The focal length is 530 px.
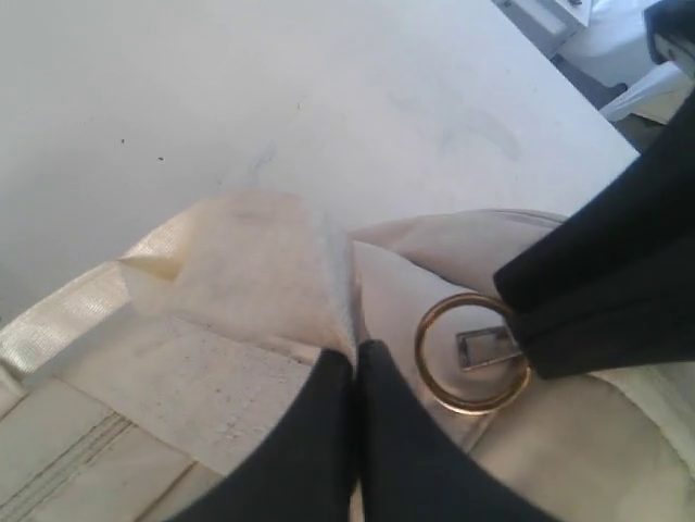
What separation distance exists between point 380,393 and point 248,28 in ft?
1.20

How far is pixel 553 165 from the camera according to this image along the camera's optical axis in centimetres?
49.4

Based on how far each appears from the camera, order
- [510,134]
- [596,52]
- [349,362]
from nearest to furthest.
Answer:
1. [349,362]
2. [510,134]
3. [596,52]

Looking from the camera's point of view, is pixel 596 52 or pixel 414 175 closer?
pixel 414 175

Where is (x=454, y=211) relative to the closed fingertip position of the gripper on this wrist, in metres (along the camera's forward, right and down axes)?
(0.297, 0.083, -0.052)

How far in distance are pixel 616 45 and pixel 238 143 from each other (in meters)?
1.82

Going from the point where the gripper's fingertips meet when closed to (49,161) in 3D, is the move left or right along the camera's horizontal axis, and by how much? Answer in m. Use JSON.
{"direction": "left", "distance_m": 0.165}

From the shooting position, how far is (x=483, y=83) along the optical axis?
497 mm

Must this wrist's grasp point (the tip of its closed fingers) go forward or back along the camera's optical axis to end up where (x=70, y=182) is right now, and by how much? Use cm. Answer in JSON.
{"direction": "forward", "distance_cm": 17.9}

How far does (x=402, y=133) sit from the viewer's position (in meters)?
0.43

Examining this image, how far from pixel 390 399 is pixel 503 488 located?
0.03 meters

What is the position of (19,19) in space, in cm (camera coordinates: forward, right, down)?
(32.4, -19.6, -13.1)

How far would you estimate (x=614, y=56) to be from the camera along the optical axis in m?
1.83

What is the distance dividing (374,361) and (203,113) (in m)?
0.29

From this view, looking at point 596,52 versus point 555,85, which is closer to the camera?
point 555,85

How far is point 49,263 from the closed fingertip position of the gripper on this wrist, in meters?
0.22

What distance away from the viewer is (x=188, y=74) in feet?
1.18

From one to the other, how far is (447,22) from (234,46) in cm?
22.6

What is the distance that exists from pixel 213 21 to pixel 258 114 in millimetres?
80

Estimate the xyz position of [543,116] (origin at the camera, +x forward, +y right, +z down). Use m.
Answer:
(0.517, 0.190, -0.115)

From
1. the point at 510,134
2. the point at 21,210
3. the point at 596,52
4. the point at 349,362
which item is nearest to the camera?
the point at 349,362

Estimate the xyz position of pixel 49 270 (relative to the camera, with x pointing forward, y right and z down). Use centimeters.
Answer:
(27.6, -15.1, 1.7)

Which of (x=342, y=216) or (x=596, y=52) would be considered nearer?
(x=342, y=216)

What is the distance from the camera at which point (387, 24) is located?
0.47 metres

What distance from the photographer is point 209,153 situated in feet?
1.13

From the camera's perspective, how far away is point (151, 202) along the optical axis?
31.3 centimetres

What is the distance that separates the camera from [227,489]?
0.214ft
